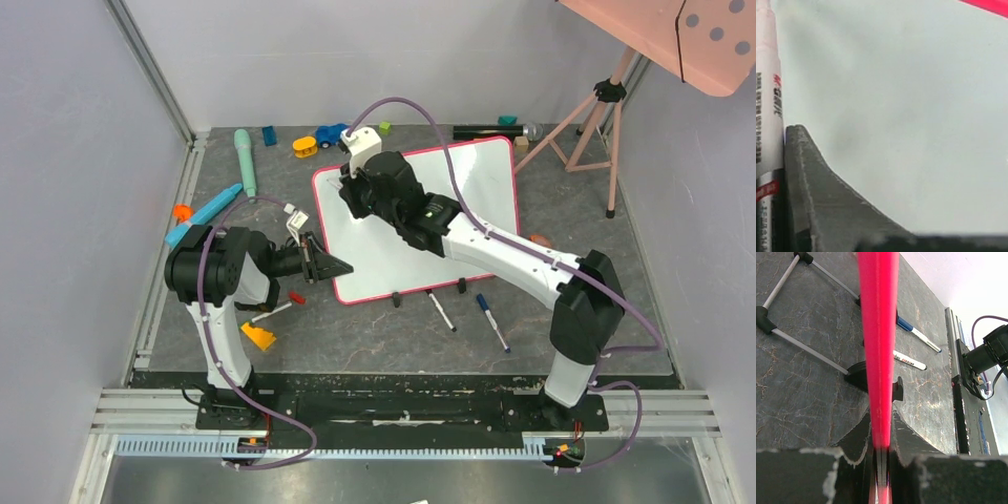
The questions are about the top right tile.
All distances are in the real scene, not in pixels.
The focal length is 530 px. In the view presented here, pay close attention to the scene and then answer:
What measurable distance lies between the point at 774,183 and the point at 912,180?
0.103 metres

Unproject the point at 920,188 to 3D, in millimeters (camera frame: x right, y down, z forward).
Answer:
(13, 23, 213)

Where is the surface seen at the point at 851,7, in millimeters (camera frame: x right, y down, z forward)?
(-11, -41, 185)

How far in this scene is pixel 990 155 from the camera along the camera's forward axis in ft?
0.655

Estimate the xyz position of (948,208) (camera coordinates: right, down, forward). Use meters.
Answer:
(0.024, 0.031, 0.214)

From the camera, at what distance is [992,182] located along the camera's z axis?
20.4 centimetres

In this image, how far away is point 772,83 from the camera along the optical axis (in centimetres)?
13.9

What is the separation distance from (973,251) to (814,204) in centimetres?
5.7

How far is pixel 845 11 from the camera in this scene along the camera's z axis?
0.609 ft

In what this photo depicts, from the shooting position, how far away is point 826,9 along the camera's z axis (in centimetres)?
18.7

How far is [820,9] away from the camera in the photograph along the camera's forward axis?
187mm

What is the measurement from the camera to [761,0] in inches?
6.59

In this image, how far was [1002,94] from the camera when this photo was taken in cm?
18.7

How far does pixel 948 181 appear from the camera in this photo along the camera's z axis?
0.209 metres
